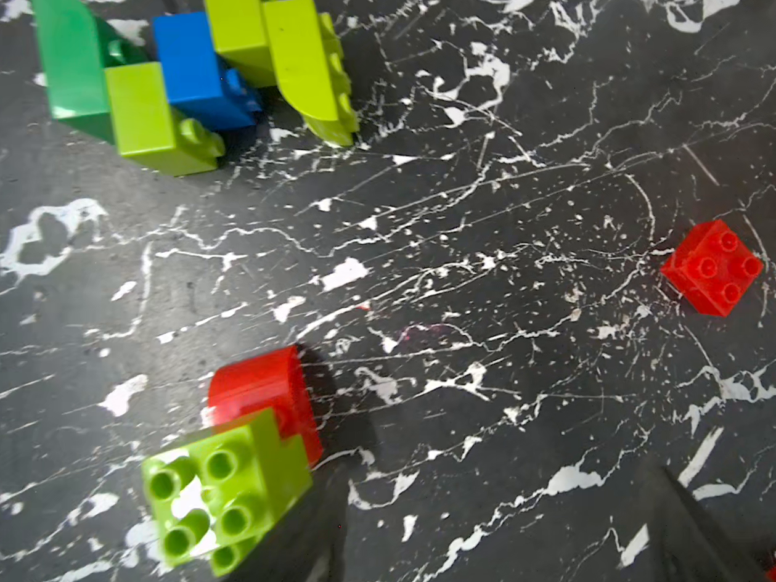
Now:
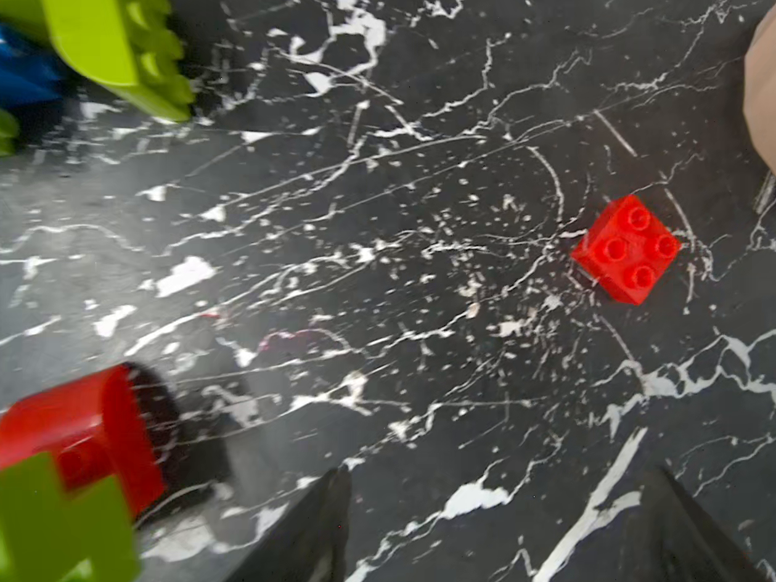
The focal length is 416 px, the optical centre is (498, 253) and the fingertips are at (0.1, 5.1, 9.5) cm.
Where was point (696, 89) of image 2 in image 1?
[772, 127]
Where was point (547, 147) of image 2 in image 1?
[642, 175]
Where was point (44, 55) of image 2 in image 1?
[253, 92]
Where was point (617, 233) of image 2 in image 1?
[709, 253]
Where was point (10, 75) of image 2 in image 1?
[234, 108]
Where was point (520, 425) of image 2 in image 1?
[613, 418]
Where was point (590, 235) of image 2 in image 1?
[679, 253]
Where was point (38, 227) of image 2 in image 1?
[234, 229]
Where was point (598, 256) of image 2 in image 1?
[691, 272]
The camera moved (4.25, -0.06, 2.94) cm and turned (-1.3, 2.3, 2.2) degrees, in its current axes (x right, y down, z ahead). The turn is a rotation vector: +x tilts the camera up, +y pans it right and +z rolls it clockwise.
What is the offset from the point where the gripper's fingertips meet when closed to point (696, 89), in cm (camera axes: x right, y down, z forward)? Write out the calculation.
Same point in image 1: (772, 127)
Lens distortion: small
Corrected for the turn = (772, 127) rotated by (1.3, -2.3, -2.2) degrees = (745, 110)
Shift in x = 745 - 696 = 49 px
Pixels from centre = 745 - 498 = 247 px
Depth = (focal length * move right - pixels from centre * move ahead) / shift = (416 * 4.25 - 247 * 2.94) / 49 = (1768 - 726.18) / 49 = 1041.82 / 49 = 21.3 cm
Right of the camera: about 10.1 cm
Down from the camera: about -7.9 cm
Offset = (right, down, depth) - fingertips = (10.1, -7.9, 21.3) - (0.1, 5.1, 9.5) = (10.0, -13.0, 11.8) cm
Between the fingers? no
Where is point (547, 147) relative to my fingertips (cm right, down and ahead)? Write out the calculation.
Same point in image 1: (642, 175)
Lens distortion: small
Corrected for the turn = (642, 175) rotated by (1.3, -2.3, -2.2) degrees = (621, 161)
Shift in x = 621 - 547 = 74 px
Pixels from centre = 621 - 498 = 123 px
Depth = (focal length * move right - pixels from centre * move ahead) / shift = (416 * 4.25 - 123 * 2.94) / 74 = (1768 - 361.62) / 74 = 1406.38 / 74 = 19.0 cm
Right of the camera: about 2.2 cm
Down from the camera: about -4.6 cm
Offset = (right, down, depth) - fingertips = (2.2, -4.6, 19.0) - (0.1, 5.1, 9.5) = (2.1, -9.7, 9.5) cm
Between the fingers? no
